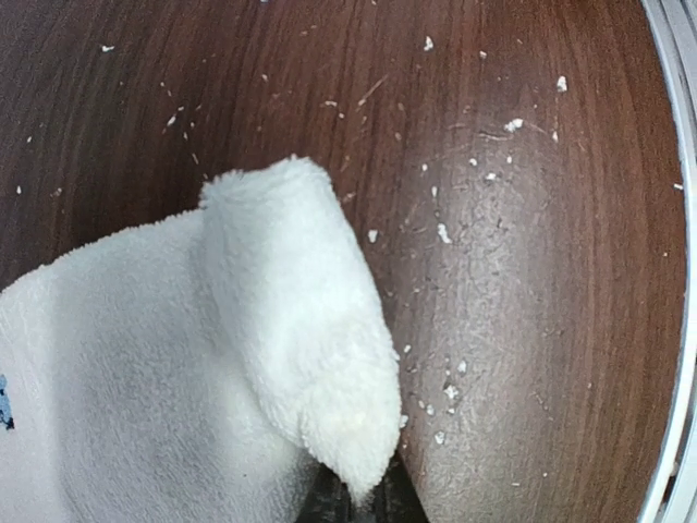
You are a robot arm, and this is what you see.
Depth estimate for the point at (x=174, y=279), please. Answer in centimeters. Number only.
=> 9.9
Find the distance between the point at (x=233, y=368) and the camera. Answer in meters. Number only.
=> 0.093
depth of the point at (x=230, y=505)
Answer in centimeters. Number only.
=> 8.9
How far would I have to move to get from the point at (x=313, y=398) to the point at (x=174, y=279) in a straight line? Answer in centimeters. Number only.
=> 5.4
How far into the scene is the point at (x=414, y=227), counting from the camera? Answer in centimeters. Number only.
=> 10.6
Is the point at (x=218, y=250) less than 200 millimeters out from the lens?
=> yep
